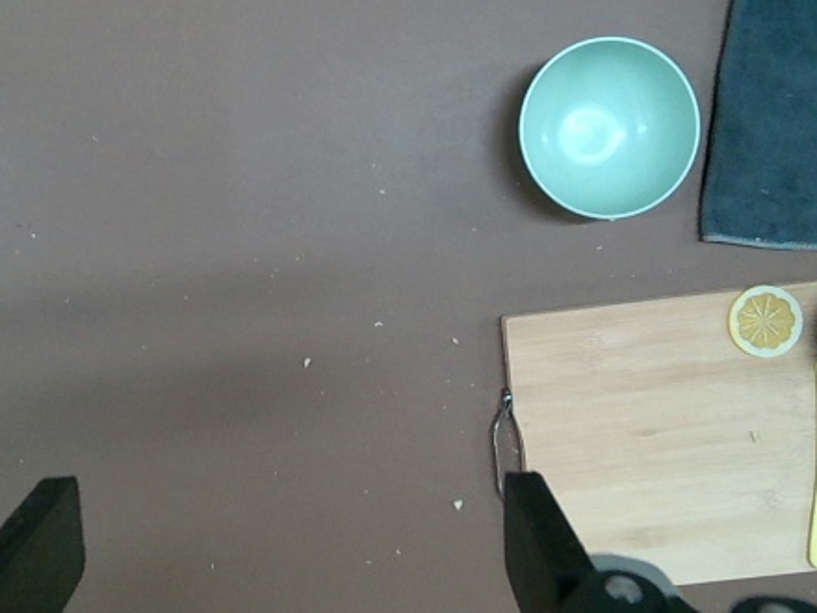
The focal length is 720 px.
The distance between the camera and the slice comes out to 0.570 metres.
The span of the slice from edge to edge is 0.057 metres.
